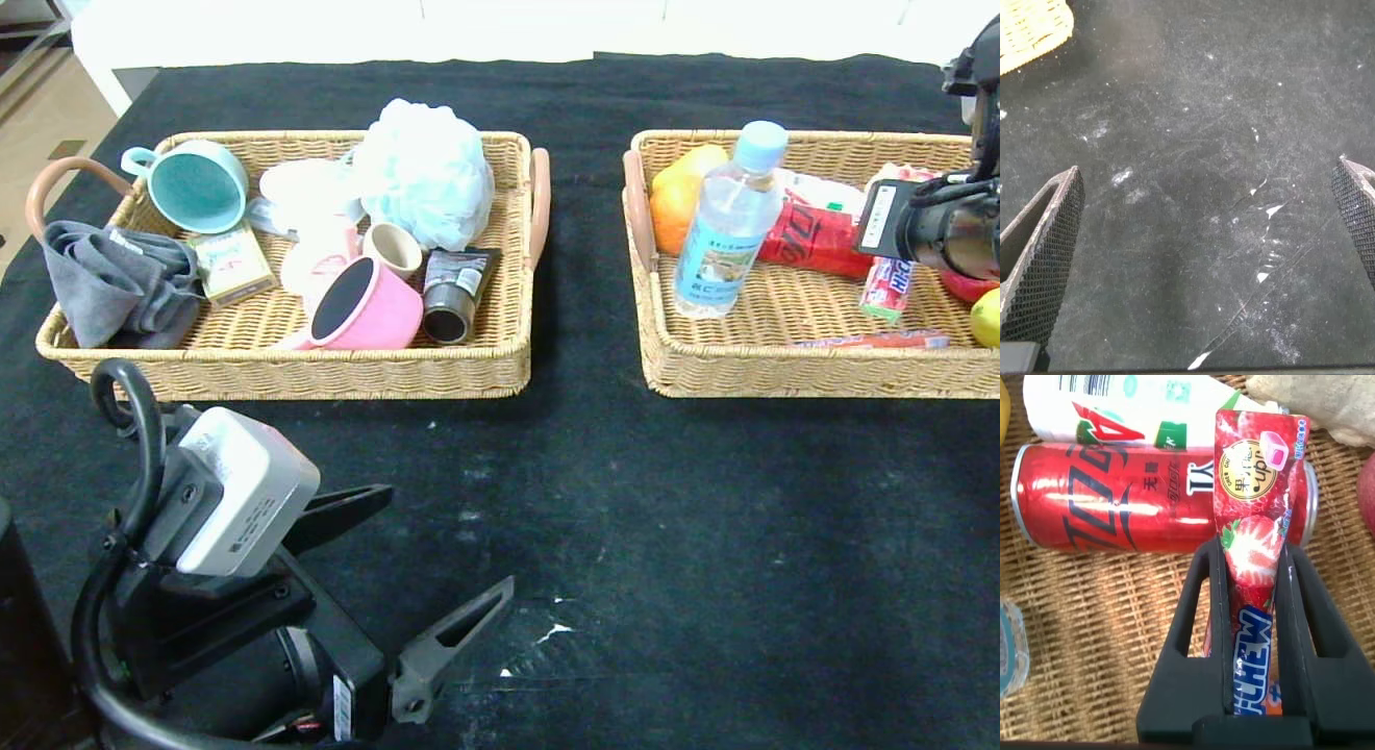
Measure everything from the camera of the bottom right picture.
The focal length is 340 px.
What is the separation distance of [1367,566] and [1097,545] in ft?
0.548

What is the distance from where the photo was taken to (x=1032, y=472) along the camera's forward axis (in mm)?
171

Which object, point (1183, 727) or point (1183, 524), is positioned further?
point (1183, 524)

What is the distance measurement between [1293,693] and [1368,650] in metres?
0.146

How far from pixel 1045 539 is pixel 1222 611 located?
0.122 meters

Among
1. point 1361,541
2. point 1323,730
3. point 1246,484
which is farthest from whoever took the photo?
point 1361,541

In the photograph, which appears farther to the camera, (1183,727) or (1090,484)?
(1090,484)

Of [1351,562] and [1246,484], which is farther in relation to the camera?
[1351,562]

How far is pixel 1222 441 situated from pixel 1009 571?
0.170m

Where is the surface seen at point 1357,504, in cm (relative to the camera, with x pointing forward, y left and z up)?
(20.0, -10.6, 3.6)

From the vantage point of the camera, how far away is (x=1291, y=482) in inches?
4.22

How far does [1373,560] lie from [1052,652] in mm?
211

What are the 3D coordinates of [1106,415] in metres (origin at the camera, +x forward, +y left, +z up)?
(0.190, 0.043, 0.080)

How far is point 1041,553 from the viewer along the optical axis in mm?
223

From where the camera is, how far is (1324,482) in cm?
22.2

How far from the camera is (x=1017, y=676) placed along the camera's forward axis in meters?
0.183

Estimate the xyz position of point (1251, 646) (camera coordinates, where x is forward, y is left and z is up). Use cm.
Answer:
(11.5, -2.2, -2.9)

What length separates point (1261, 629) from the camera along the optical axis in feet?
0.374

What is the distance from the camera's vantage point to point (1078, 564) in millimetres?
222

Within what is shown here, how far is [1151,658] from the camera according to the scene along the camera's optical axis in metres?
0.209

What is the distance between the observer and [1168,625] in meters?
0.212

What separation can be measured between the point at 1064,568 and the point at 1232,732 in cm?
18.4

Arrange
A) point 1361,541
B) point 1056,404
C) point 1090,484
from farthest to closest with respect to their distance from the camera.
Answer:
1. point 1361,541
2. point 1056,404
3. point 1090,484
